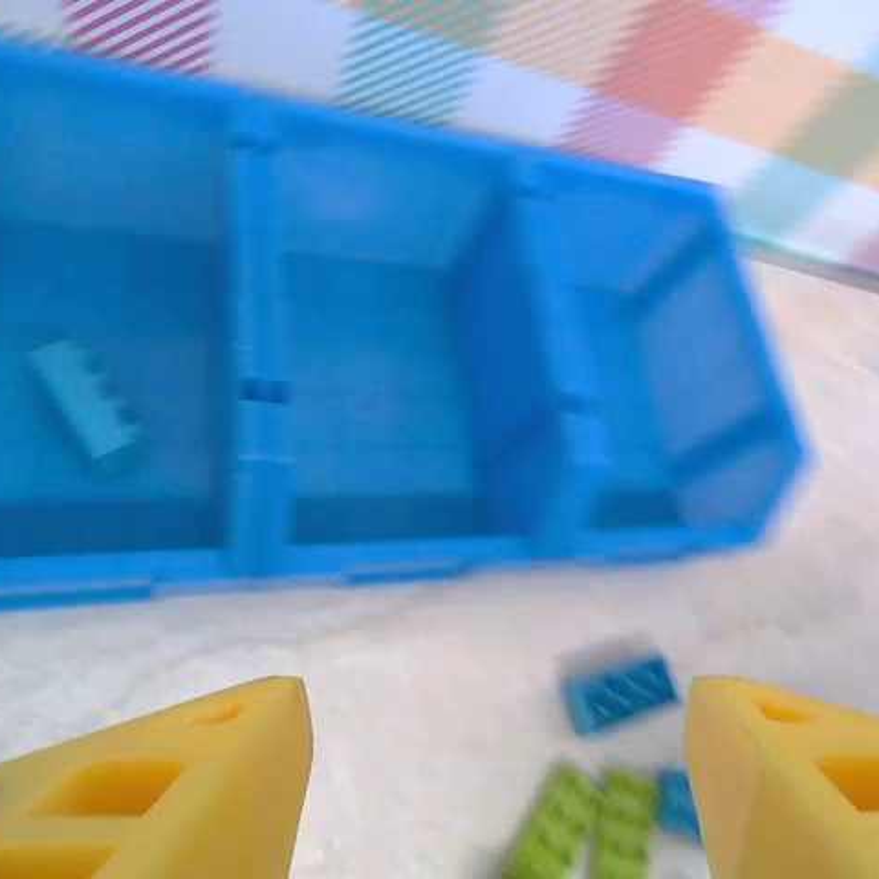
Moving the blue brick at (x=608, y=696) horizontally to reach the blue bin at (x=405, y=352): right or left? left
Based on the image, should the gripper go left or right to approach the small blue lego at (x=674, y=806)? right
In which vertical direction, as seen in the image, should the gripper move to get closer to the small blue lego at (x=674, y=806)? down
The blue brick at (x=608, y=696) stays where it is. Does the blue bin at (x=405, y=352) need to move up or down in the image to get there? down
